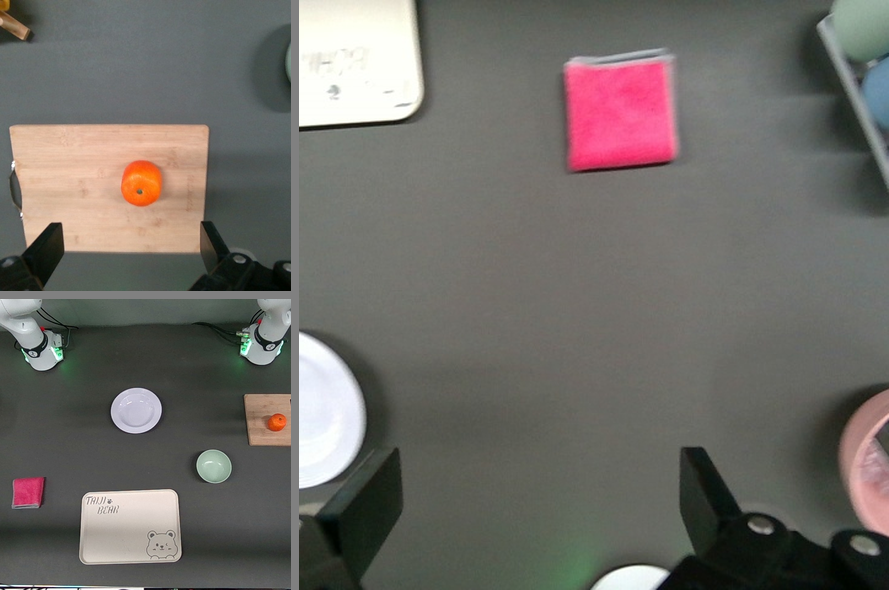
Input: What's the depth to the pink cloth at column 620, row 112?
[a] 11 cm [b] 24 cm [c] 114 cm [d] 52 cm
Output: d
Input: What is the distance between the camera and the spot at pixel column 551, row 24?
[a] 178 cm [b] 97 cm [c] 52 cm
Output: c
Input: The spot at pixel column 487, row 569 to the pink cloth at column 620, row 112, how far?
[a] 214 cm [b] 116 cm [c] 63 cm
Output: c
